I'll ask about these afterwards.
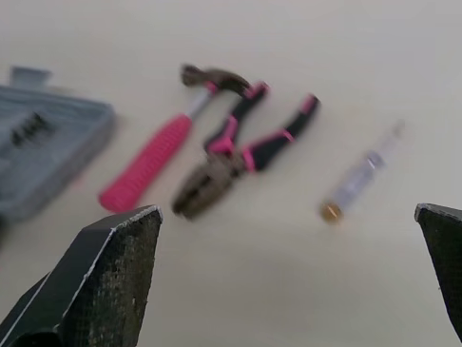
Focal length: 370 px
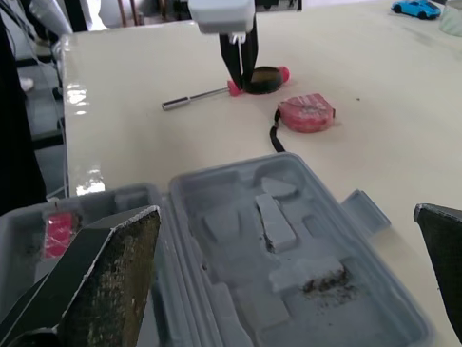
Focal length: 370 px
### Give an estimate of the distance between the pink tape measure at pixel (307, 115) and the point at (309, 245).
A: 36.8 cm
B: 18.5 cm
B: 18.5 cm

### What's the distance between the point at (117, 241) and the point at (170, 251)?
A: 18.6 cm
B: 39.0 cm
A: 18.6 cm

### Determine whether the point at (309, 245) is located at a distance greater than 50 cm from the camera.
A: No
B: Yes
A: No

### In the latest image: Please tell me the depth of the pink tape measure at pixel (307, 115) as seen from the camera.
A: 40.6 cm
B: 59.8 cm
A: 40.6 cm

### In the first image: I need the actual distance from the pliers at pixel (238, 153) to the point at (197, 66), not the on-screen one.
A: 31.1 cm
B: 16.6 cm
B: 16.6 cm

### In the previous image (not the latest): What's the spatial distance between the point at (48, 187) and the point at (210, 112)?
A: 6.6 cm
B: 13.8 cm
B: 13.8 cm

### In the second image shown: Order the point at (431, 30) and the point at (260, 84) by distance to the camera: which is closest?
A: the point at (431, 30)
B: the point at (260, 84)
B: the point at (260, 84)

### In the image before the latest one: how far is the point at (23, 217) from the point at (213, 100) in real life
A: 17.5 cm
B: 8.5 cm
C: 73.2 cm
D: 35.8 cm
A: 17.5 cm

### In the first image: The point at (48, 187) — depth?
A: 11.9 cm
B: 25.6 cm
B: 25.6 cm

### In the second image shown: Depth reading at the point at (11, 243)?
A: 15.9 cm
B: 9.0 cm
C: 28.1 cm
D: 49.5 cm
C: 28.1 cm

